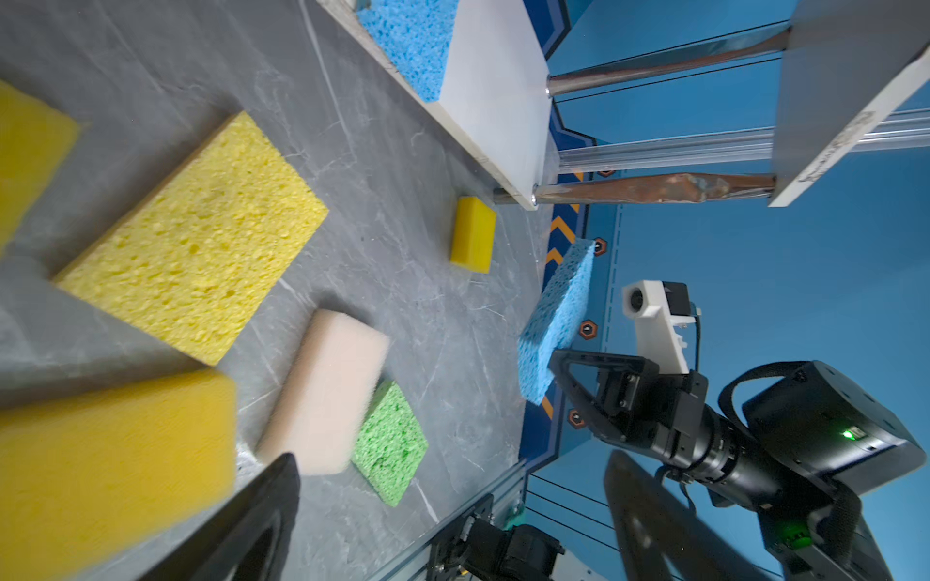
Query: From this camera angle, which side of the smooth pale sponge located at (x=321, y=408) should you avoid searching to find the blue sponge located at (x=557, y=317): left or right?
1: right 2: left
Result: 2
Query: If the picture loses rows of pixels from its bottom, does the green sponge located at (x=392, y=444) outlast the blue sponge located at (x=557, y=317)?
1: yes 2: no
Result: 2
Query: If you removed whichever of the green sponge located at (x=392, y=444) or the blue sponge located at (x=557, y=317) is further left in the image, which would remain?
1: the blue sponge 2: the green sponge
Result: 1
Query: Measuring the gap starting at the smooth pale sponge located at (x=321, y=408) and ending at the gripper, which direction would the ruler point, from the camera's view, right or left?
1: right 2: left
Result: 1
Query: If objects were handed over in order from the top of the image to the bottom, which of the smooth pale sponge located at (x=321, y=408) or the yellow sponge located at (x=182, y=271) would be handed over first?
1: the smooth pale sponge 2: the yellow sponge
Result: 2
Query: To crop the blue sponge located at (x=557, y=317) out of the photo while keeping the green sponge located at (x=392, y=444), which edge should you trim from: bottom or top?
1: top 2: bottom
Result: 1
